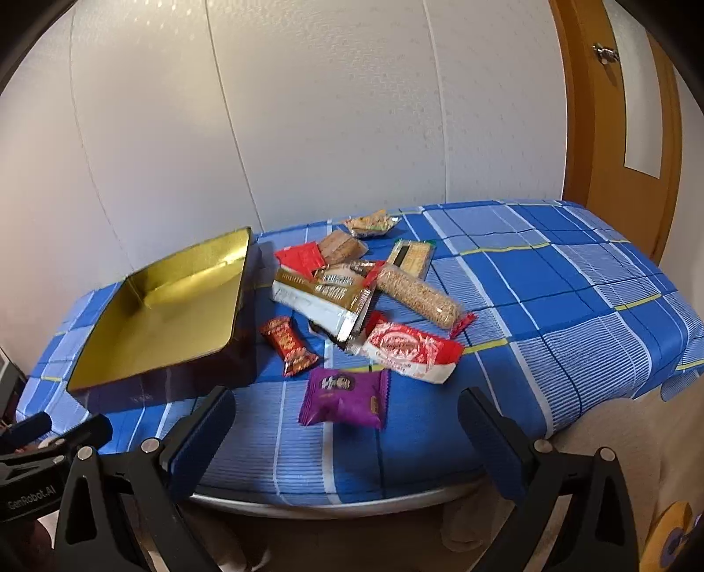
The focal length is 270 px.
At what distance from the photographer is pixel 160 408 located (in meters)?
0.22

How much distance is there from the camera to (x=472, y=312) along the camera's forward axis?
25.5 centimetres

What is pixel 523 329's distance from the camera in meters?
0.22

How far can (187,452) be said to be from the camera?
6.4 cm

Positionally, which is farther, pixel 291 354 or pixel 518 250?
pixel 518 250

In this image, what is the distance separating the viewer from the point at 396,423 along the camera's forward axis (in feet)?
0.61

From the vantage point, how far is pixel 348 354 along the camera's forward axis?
0.24 metres

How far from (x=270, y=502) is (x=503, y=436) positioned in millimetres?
181

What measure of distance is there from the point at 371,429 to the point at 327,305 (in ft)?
0.34

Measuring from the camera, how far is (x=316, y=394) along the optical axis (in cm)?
18.7

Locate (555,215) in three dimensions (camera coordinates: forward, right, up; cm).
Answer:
(39.3, 40.9, 18.2)

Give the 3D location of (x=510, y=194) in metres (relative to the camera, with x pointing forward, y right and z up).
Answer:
(0.497, 0.372, 0.258)

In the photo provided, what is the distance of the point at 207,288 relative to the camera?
383mm

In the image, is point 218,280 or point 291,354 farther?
point 218,280

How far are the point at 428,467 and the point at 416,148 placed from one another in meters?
0.51

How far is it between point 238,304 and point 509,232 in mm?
397

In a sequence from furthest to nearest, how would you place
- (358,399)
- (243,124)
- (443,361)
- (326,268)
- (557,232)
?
(243,124) > (557,232) > (326,268) > (443,361) > (358,399)

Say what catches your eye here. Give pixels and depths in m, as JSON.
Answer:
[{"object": "purple snack packet", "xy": [344, 397], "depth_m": 0.180}]
